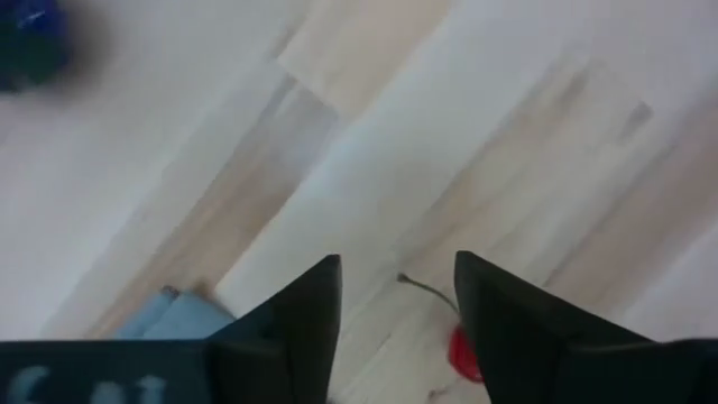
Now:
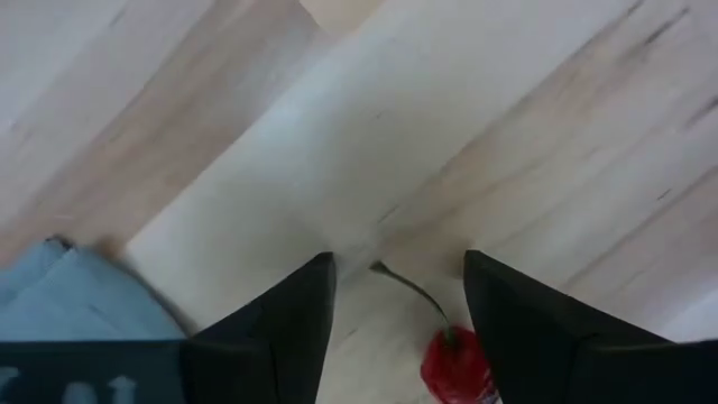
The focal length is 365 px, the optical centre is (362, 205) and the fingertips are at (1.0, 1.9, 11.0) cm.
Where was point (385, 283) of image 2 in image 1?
[410, 291]
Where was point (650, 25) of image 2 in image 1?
[567, 76]
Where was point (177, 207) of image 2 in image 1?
[252, 251]
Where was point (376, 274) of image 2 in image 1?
[402, 284]
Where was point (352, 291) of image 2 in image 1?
[385, 301]
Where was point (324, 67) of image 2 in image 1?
[345, 139]
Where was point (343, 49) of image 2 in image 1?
[357, 125]
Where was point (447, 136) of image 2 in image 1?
[438, 174]
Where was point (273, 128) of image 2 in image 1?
[313, 185]
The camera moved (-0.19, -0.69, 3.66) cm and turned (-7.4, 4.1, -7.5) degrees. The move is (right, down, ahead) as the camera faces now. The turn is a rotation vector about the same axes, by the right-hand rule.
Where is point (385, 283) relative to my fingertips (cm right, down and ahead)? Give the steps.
Same point in image 1: (410, 291)
Lens distortion: small
With the camera's turn undone = (410, 291) rotated by (7.4, -4.1, 7.5) degrees = (375, 246)
Shift in y = 246 - 283 = -37 px
Pixels from centre = 246 - 205 = 41 px
Depth = (focal length * move down - pixels from centre * move ahead) / shift = (365 * (-0.69) - 41 * 3.66) / (-37) = (-251.85 - 150.06) / (-37) = -401.91 / (-37) = 10.9 cm
Right of the camera = (x - centre x) * depth / focal length = (385 - 362) * 10.9 / 365 = 0.7 cm
Down from the camera = (y - centre y) * depth / focal length = (283 - 205) * 10.9 / 365 = 2.3 cm
Offset = (right, down, depth) - fingertips = (0.7, 2.3, 10.9) - (1.0, 1.9, 11.0) = (-0.3, 0.4, -0.1) cm
Between the fingers? yes
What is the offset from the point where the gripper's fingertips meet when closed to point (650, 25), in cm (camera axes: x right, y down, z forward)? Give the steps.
Same point in image 1: (567, 76)
Lens distortion: small
With the camera's turn undone = (567, 76) rotated by (7.4, -4.1, 7.5) degrees = (561, 54)
Shift in x = 561 - 650 = -89 px
Pixels from centre = 561 - 362 = 199 px
Depth = (focal length * move right - pixels from centre * move ahead) / shift = (365 * (-0.19) - 199 * 3.66) / (-89) = (-69.35 - 728.34) / (-89) = -797.69 / (-89) = 9.0 cm
Right of the camera ~ 7.2 cm
Down from the camera ~ -4.5 cm
Offset = (right, down, depth) - fingertips = (7.2, -4.5, 9.0) - (1.0, 1.9, 11.0) = (6.2, -6.4, -2.0) cm
Between the fingers? no
